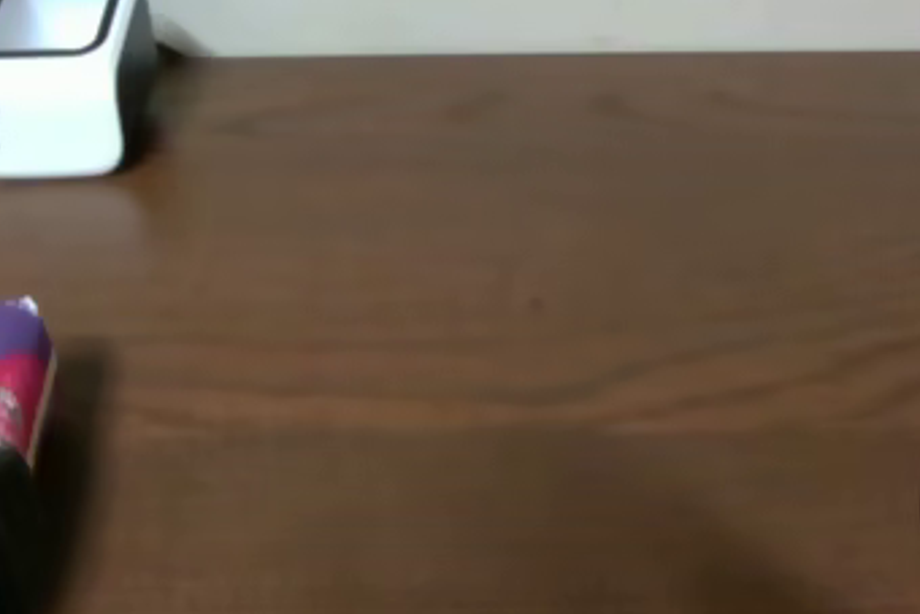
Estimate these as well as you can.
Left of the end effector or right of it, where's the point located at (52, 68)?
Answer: left
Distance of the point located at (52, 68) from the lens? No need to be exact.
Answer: 439 millimeters
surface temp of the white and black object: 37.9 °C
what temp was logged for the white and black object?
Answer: 37.9 °C
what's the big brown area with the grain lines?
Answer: a wood-grain surface, likely a tabletop
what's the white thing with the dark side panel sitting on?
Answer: It's sitting on the brown wood-grain surface.
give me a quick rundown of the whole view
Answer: A mostly empty brown wood-grain surface with a pale strip of background along the top. Part of a white and black object is in the top left corner, and a purple and pink item pokes in at the left edge above something black. The picture is a bit blurry.
